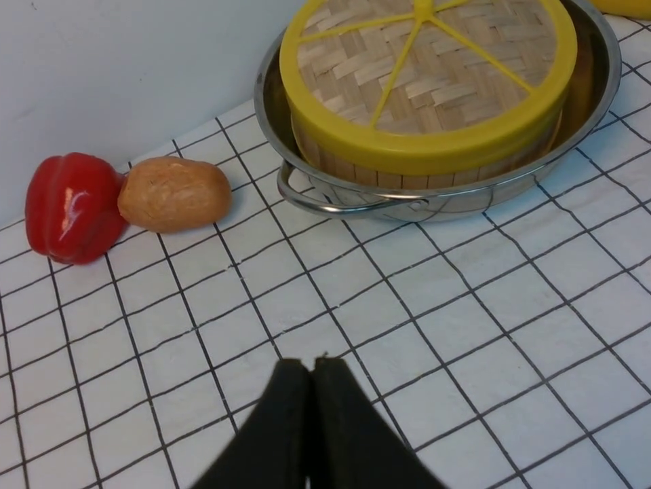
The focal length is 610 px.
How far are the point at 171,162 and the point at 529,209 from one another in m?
0.278

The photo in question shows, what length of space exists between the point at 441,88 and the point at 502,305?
0.507 feet

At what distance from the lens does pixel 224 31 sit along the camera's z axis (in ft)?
1.803

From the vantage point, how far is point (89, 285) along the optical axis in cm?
49.2

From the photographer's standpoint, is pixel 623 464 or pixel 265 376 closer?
pixel 623 464

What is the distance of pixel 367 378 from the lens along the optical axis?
1.336 ft

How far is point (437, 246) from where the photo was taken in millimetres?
463

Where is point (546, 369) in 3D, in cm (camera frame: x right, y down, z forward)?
(14.0, 7.9, 39.5)

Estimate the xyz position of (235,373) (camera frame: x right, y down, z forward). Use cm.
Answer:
(-6.3, 9.0, 42.3)

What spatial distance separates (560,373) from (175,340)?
0.264m

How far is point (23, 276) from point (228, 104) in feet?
0.813

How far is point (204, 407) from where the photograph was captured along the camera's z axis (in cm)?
41.1

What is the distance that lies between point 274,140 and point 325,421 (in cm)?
37.8

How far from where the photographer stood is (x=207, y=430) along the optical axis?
0.401 m

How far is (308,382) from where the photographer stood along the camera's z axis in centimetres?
10.3

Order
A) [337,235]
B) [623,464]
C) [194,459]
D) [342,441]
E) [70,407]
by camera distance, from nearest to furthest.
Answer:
[342,441], [623,464], [194,459], [70,407], [337,235]

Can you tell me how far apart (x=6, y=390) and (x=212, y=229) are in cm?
19.6

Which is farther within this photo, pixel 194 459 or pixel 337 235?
pixel 337 235

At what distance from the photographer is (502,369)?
399 millimetres

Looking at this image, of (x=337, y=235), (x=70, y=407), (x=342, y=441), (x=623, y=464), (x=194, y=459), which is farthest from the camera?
(x=337, y=235)

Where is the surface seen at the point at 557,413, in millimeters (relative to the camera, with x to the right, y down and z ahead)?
(140, 102, 377)

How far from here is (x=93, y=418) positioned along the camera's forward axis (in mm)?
419
